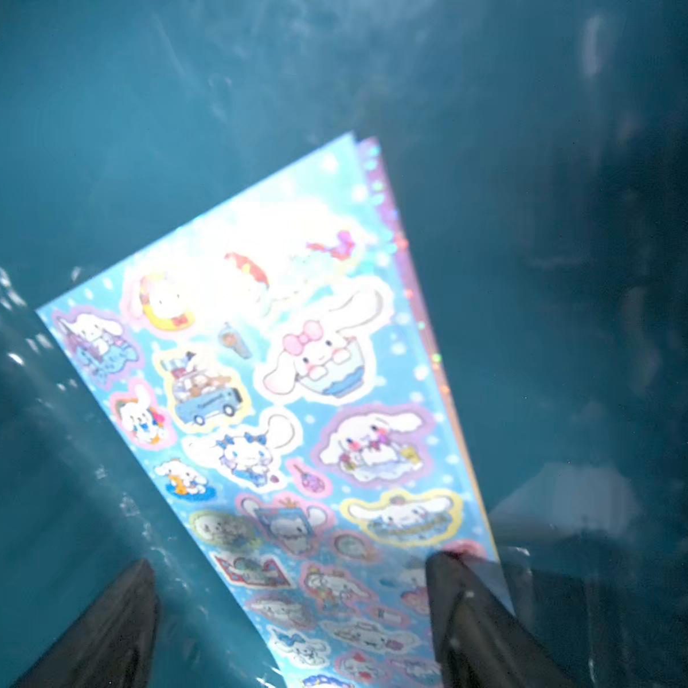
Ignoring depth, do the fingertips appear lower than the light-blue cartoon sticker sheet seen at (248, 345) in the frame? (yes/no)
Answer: Yes
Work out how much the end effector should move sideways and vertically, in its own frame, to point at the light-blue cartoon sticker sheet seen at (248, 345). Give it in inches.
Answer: Left 0.4in, up 2.1in
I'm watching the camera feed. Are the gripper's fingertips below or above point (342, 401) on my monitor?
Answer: Below
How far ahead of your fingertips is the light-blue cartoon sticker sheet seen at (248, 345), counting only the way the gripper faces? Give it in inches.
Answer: 0.5in
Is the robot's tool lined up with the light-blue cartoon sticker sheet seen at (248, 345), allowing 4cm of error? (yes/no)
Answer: No
